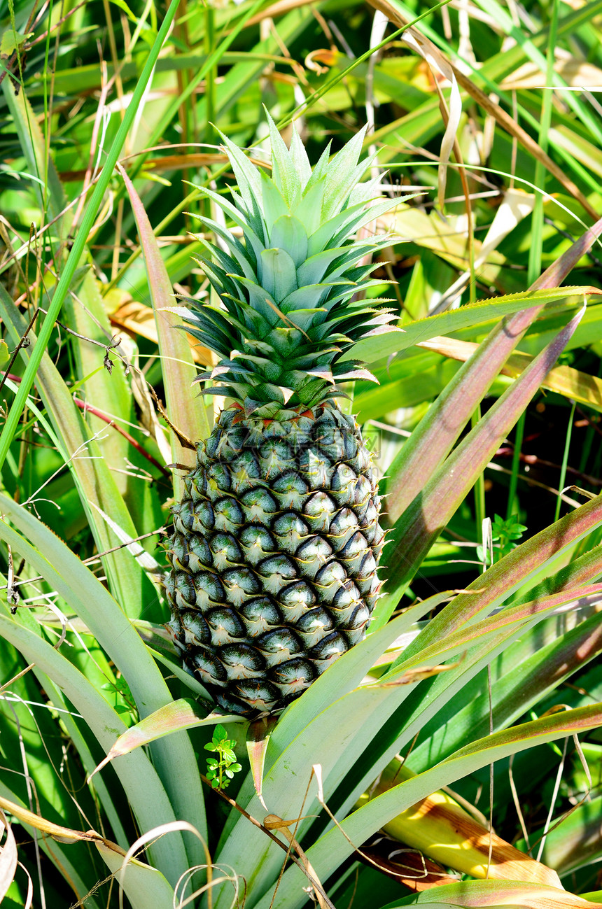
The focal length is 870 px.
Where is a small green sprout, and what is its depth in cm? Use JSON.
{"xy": [224, 760], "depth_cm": 48.6}
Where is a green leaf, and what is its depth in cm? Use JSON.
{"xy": [170, 347], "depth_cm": 56.8}
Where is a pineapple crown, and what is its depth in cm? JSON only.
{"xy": [290, 279], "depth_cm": 47.5}
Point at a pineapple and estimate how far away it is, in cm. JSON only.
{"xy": [278, 438], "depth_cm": 48.5}
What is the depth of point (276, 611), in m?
0.48
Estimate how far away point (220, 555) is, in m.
0.48
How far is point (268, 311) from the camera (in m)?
0.48
